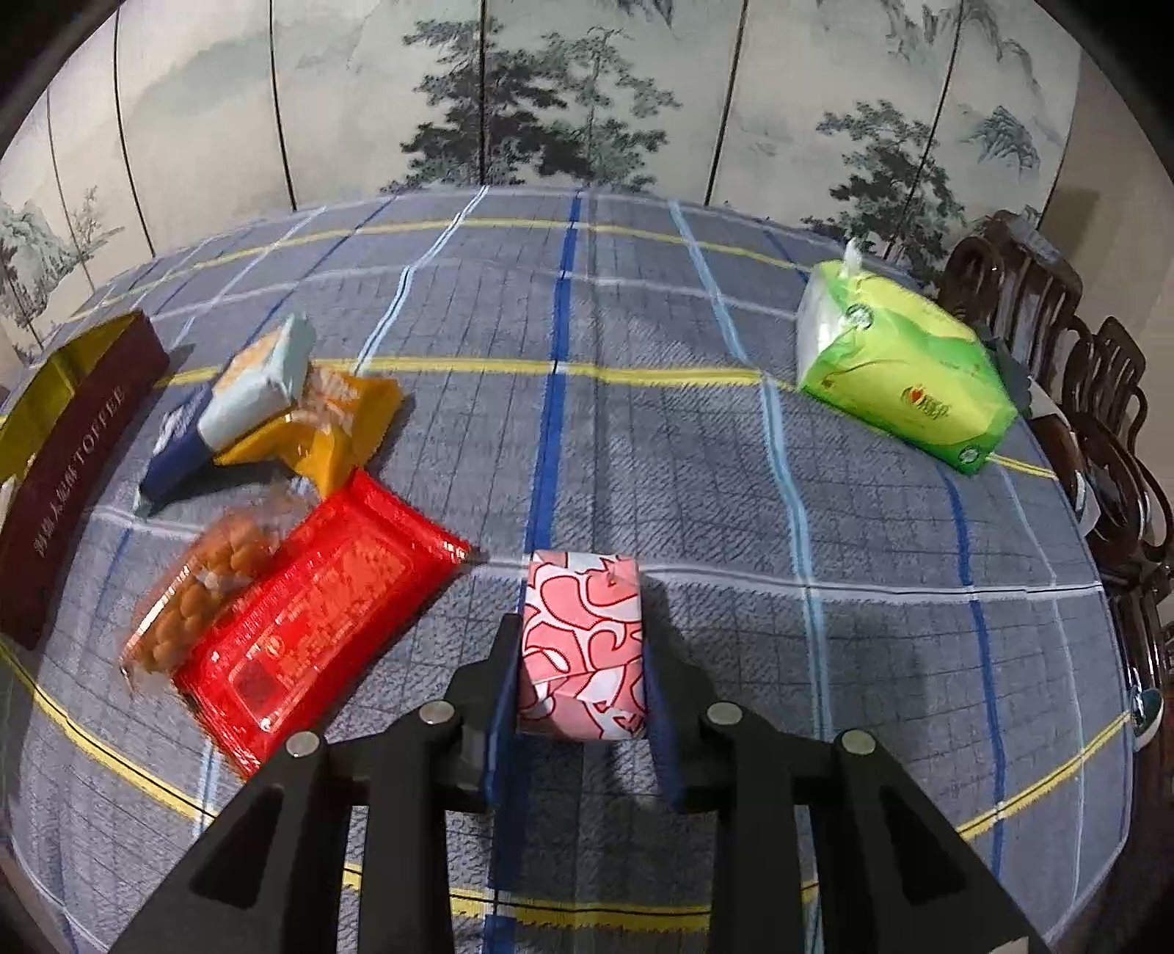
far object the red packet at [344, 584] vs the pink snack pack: The red packet.
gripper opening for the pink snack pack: 3 centimeters.
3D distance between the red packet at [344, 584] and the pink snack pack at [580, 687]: 8 centimeters.
